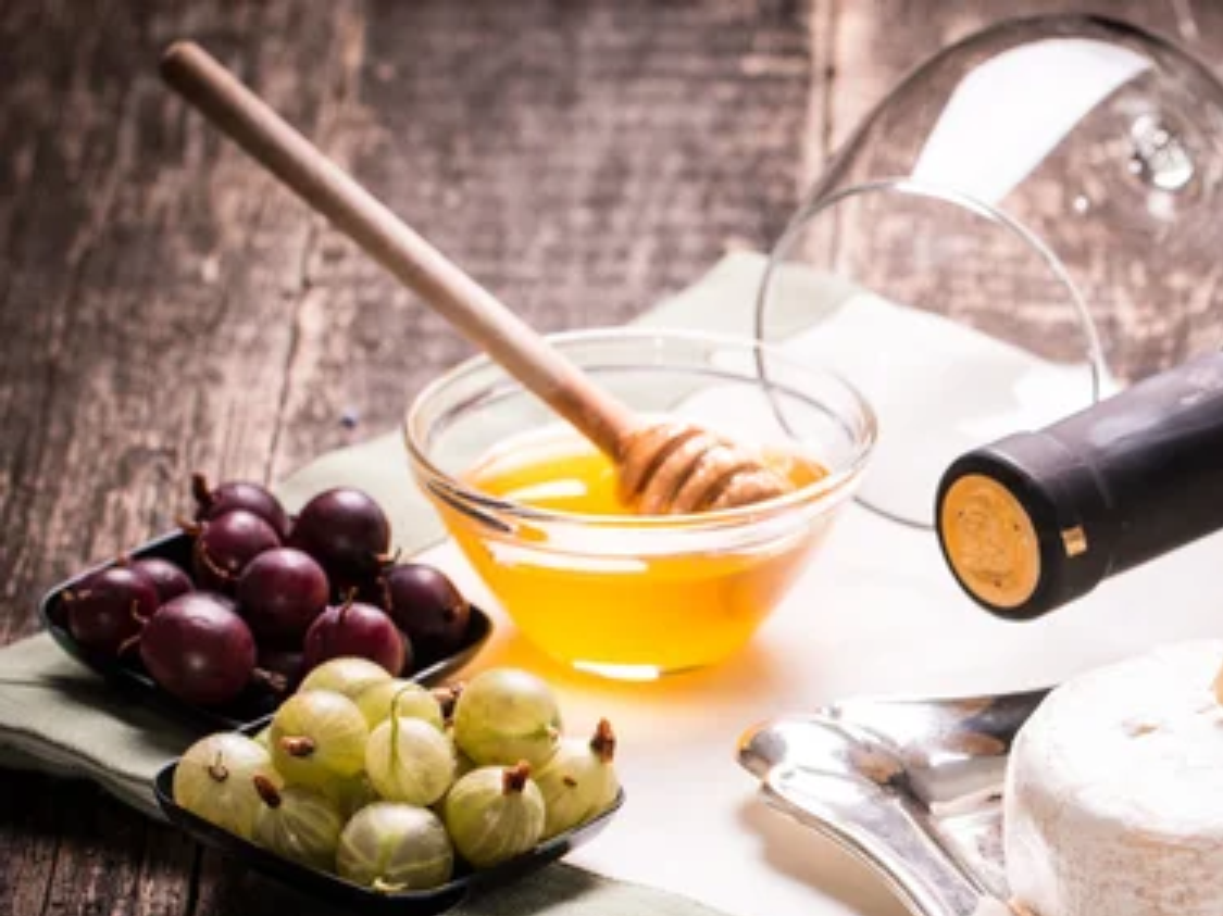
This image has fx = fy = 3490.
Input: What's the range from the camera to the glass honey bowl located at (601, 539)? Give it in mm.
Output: 657mm
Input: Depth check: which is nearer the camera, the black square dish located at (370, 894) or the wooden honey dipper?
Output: the black square dish
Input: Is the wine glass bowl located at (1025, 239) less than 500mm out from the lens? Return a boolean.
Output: false
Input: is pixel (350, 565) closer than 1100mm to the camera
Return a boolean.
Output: true
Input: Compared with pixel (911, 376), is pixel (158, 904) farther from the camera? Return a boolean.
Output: false
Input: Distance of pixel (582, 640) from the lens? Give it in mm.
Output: 679mm
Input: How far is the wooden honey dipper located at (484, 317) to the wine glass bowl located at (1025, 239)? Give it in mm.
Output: 110mm
